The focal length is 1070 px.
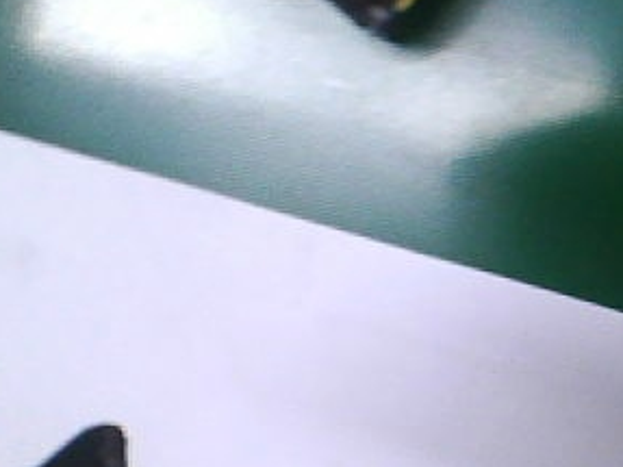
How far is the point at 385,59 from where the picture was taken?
22.9 cm

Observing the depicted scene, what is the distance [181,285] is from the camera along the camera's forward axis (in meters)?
0.319

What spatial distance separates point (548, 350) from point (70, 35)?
5.88 inches

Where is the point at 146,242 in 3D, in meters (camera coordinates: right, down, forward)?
(-0.048, 0.002, 0.320)

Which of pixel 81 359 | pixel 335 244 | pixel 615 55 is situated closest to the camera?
pixel 615 55

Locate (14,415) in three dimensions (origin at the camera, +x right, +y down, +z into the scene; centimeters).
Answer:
(-8.8, 5.4, 33.5)

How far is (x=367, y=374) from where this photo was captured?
307mm

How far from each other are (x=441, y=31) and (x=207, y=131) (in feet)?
0.185

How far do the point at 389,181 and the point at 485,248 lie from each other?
0.084 ft

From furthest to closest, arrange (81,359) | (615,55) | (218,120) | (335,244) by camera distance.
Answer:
(81,359) > (335,244) > (218,120) > (615,55)

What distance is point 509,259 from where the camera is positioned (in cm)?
22.8

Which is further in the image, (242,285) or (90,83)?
(242,285)

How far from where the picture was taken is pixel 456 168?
0.228 metres

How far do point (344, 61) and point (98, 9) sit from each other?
0.183ft

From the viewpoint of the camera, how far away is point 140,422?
326 mm

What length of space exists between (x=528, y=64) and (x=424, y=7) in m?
0.025

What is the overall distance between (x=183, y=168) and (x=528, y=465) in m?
0.132

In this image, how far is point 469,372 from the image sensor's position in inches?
11.79

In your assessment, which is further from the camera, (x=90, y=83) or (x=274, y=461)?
(x=274, y=461)

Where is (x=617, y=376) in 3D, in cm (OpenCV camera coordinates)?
(8.4, 4.0, 28.9)

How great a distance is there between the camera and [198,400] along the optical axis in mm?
321

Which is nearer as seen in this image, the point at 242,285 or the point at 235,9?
the point at 235,9

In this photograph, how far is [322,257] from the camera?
30.7 cm
